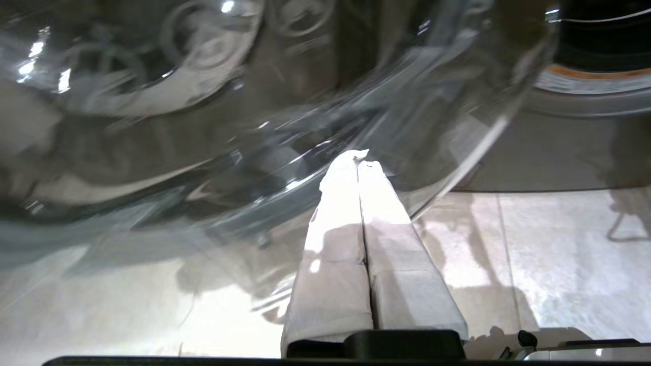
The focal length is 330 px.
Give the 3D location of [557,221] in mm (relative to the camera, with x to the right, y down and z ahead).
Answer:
(507, 73, 728)

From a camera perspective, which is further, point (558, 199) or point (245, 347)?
point (558, 199)

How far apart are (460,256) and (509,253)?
10.2 centimetres

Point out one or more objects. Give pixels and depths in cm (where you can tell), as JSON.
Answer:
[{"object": "glass door", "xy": [254, 127]}, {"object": "pale floor", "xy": [534, 265], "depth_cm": 68.6}]

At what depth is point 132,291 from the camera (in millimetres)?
680

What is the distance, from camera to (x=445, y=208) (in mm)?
761

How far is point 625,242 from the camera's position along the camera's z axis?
2.326 ft

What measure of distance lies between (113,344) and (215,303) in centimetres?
20.6

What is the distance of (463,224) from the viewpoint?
2.420 ft

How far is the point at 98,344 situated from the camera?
63.8 cm

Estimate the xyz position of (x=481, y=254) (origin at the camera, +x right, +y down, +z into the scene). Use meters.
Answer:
(0.328, 0.142, 0.704)

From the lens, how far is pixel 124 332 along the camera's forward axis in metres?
0.646

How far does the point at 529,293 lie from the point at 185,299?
0.693 m

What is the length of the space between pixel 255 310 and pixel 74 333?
36.3 cm

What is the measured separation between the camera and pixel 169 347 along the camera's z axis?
63.1 centimetres

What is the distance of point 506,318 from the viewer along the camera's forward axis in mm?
642
